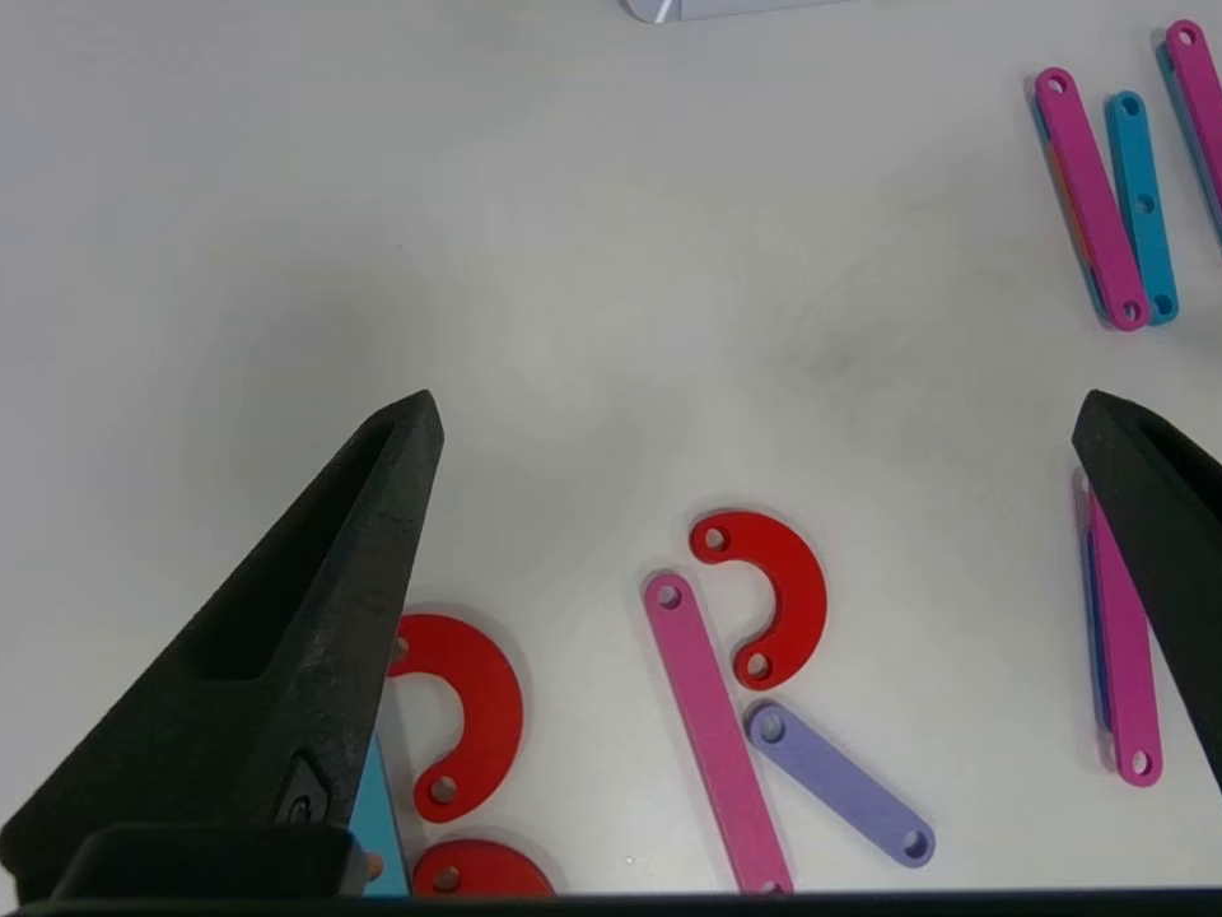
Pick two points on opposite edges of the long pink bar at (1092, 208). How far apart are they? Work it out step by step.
Real span ~ 13.3 cm
Endpoints: (1046, 70), (1133, 329)
Span in pixels = sqrt((1133 - 1046)**2 + (329 - 70)**2) = 273 px
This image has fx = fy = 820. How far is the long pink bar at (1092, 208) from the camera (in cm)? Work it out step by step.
Distance from the camera = focal length * real span / span in pixels = 820 * 13.3 / 273 = 39.9 cm
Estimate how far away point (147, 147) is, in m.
0.31
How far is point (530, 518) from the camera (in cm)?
30.9
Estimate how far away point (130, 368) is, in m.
0.29
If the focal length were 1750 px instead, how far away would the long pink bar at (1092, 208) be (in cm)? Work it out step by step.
Distance from the camera = focal length * real span / span in pixels = 1750 * 13.3 / 273 = 85.3 cm
